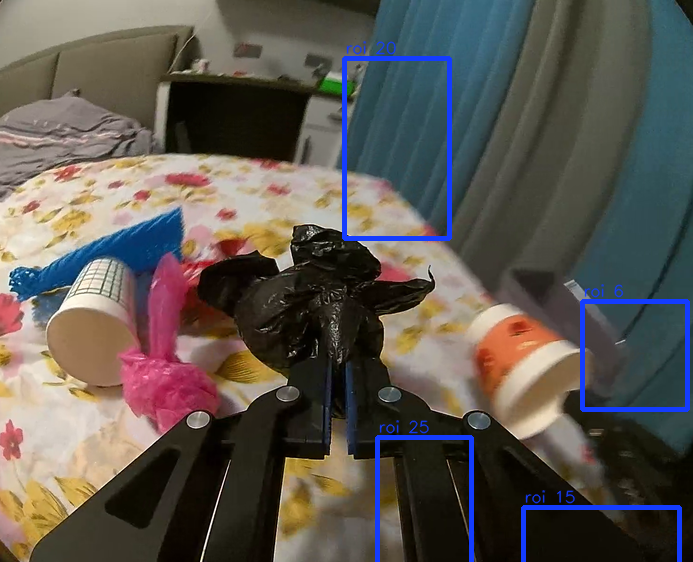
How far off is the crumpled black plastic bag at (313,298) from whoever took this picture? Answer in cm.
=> 12 cm.
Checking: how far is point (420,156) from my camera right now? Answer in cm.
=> 74 cm.
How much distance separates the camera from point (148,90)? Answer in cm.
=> 99 cm.
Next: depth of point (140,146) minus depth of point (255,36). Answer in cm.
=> -28 cm.
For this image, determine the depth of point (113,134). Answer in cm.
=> 84 cm.
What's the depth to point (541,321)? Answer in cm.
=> 29 cm.
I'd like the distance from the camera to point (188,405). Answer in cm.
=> 12 cm.
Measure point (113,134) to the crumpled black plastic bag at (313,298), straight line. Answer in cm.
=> 141 cm.
